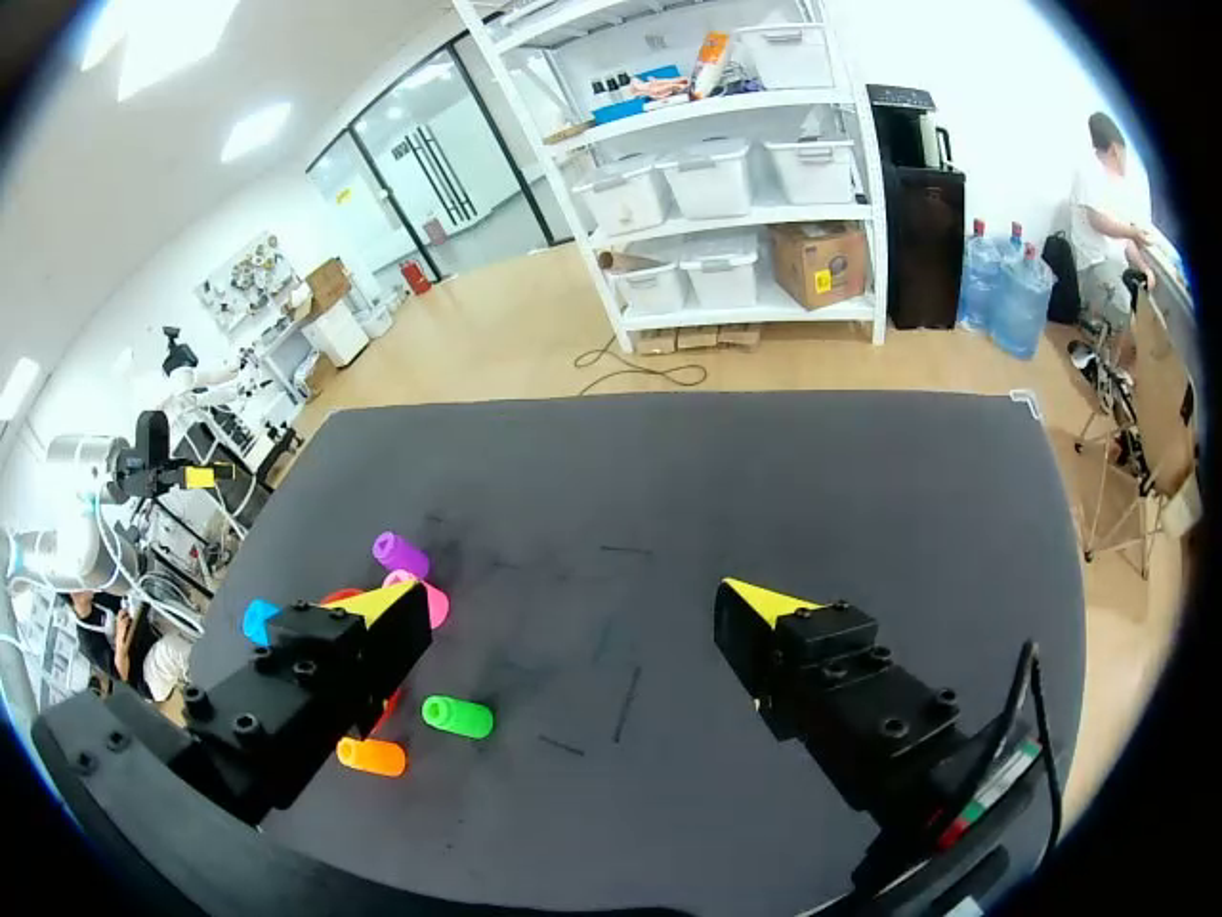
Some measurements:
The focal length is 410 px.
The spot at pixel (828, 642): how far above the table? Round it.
20cm.
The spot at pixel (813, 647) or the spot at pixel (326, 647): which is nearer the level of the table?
The spot at pixel (813, 647).
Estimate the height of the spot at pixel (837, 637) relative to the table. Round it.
19cm.
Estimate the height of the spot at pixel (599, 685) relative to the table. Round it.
0cm.
